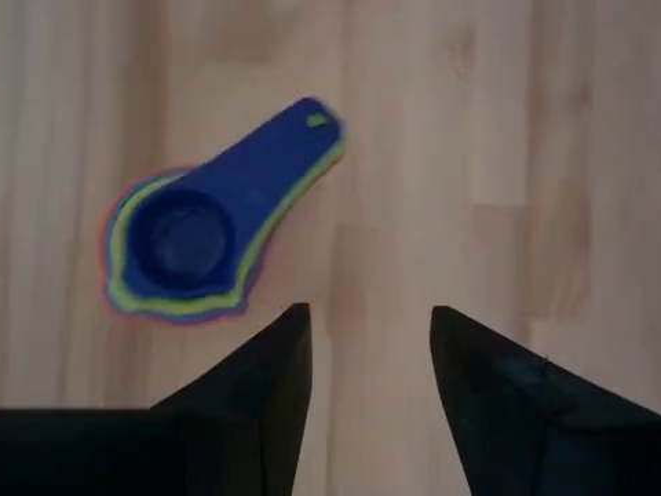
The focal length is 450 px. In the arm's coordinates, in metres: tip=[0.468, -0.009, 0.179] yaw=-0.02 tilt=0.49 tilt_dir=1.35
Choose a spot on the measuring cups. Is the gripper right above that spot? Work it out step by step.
Measuring cups: at (193, 236)
Where the gripper would land: (326, 317)
Offset right in the image ≈ -0.073 m
Offset up in the image ≈ 0.042 m
Image right, in the arm's axes = (cos(yaw), sin(yaw)) = (cos(-0.02), sin(-0.02)) = (1.000, -0.020)
Image up, in the arm's axes = (-sin(yaw), cos(yaw)) = (0.020, 1.000)
Move = offset right × image right + offset up × image up = -0.073 × (1.000, -0.020) + 0.042 × (0.020, 1.000) = (-0.072, 0.043) m
New position = tip + move = (0.468, -0.009) + (-0.072, 0.043) = (0.396, 0.034) m
Length of the move = √((-0.072)² + 0.043²) = 0.084 m
Lined up (within 0.02 m)? 0.084 ≥ 0.02, so no
